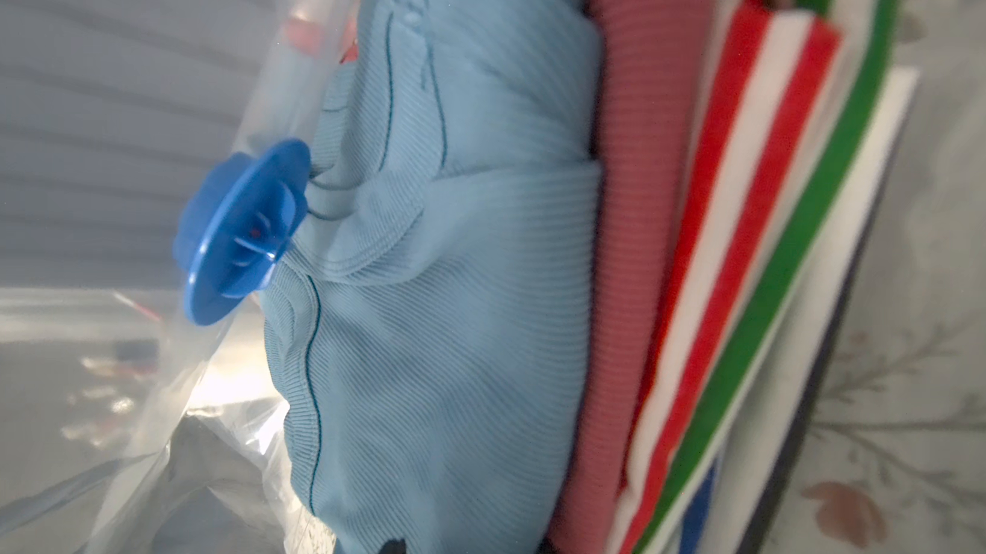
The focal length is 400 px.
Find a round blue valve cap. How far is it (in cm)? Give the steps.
Position in the image: (244, 213)
Endpoints: (187, 317), (283, 141)
Size in pixels = √((283 − 187)² + (317 − 141)²) = 200 px
True size ≈ 4.9 cm
Depth = focal length × true size ÷ size in pixels = 400 × 4.9 ÷ 200 = 9.8 cm
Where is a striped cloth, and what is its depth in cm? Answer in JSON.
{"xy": [706, 369], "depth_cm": 7.5}
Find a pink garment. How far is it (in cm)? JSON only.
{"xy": [638, 231], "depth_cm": 7.3}
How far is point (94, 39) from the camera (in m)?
0.29
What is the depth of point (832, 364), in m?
0.08
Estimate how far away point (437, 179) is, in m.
0.09
